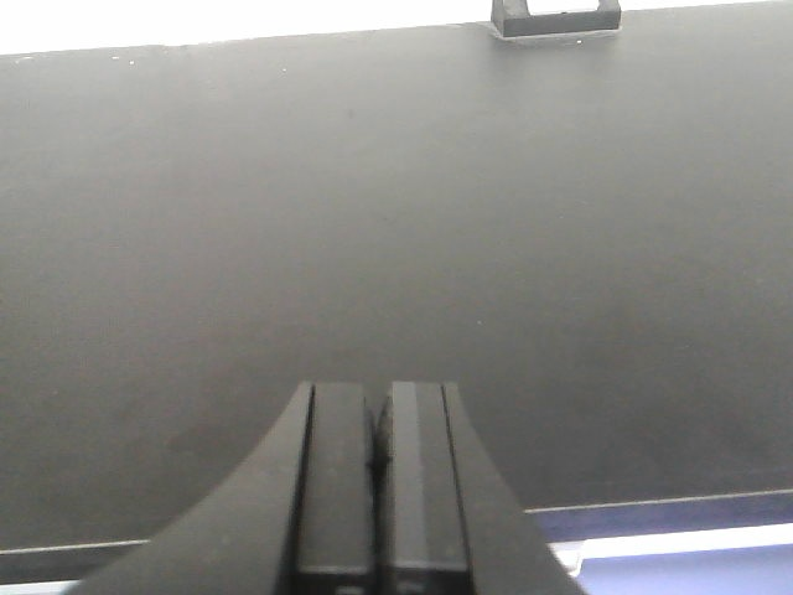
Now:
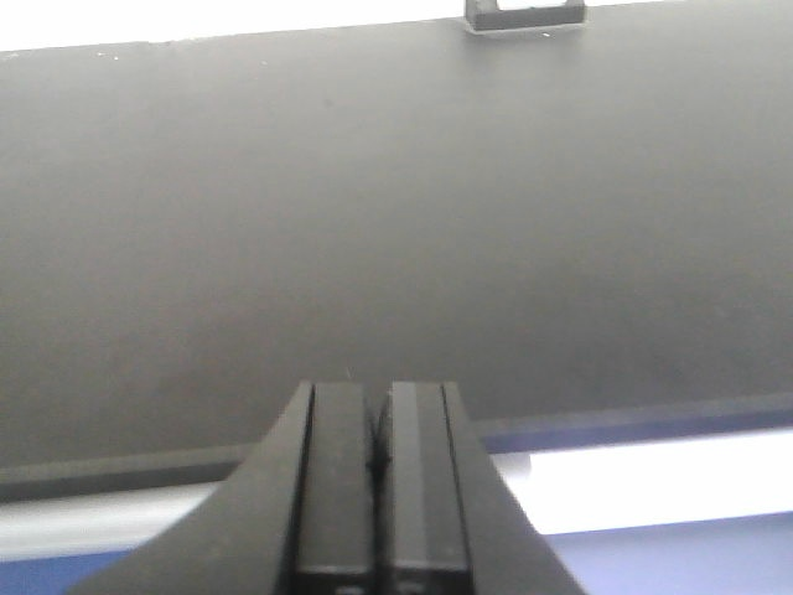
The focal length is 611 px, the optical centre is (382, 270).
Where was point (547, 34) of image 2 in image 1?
[578, 41]
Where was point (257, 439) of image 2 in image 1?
hidden
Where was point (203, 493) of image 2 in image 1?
hidden
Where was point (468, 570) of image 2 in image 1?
on the gripper
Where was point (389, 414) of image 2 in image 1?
on the gripper
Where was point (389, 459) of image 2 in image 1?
on the gripper
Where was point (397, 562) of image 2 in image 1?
on the gripper
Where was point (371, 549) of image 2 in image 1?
on the gripper
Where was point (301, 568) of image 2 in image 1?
on the gripper
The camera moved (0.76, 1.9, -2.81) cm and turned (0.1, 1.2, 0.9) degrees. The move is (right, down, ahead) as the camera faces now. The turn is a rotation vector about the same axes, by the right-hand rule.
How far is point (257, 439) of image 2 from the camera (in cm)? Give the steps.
Match in image 1: hidden, so can't triangulate
Depth: about 27.4 cm
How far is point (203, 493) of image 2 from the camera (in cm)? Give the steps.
Match in image 1: hidden, so can't triangulate
Depth: about 27.4 cm
